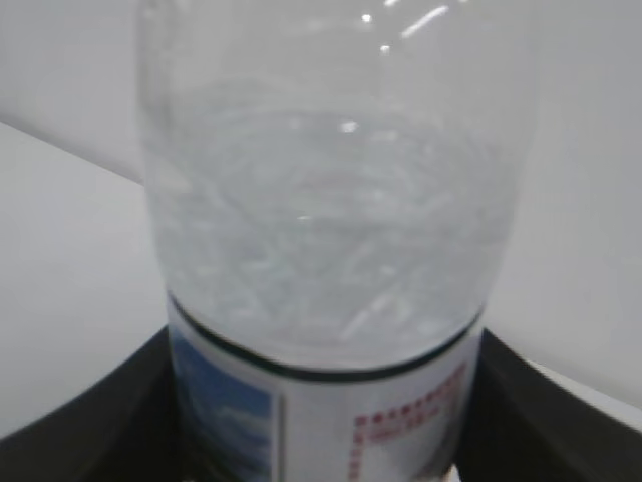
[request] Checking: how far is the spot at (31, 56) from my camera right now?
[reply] 22.5 inches.
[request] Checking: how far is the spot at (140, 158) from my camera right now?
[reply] 21.4 inches.
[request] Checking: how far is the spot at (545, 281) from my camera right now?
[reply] 15.6 inches.
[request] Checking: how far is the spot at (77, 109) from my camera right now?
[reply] 22.6 inches.
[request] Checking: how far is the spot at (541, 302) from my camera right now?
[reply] 15.9 inches.
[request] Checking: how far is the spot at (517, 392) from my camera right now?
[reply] 2.9 inches.
